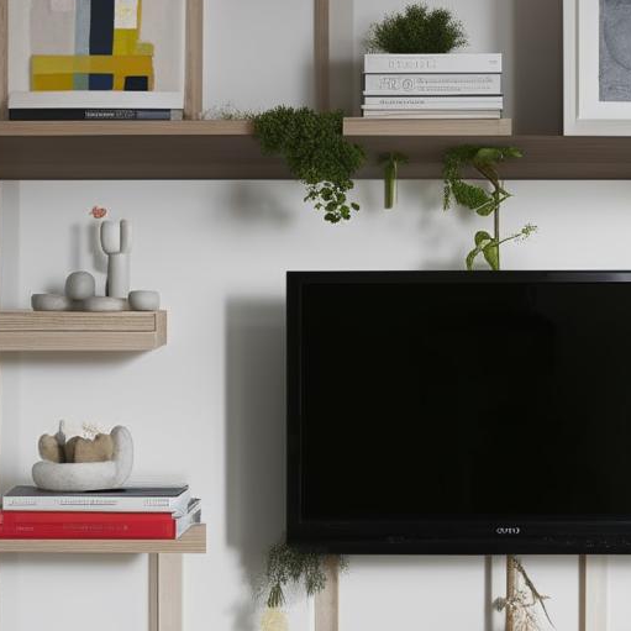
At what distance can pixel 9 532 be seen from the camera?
2.80 m

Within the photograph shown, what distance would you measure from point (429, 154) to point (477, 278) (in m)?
0.28

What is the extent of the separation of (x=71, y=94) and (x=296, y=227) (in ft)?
1.84

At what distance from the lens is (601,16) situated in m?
2.82

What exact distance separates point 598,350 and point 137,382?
103 centimetres

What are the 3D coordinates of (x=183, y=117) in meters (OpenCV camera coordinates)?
(-0.28, -0.41, 2.90)

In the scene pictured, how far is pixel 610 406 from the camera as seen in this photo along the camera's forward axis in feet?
9.30

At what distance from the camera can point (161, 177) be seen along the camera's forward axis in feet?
10.0

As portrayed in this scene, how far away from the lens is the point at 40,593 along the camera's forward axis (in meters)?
3.04

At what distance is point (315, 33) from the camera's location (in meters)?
3.06

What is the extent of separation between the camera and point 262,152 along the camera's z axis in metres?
2.82

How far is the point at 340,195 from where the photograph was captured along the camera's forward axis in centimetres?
281

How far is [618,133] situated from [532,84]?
1.11 feet

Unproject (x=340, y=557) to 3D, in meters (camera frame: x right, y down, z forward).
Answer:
(0.05, 0.54, 3.01)

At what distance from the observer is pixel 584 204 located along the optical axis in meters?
3.01

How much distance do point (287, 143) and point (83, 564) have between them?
105 cm

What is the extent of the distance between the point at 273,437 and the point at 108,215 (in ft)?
2.04

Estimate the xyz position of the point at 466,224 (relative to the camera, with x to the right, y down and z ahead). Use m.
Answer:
(0.34, -0.21, 3.03)
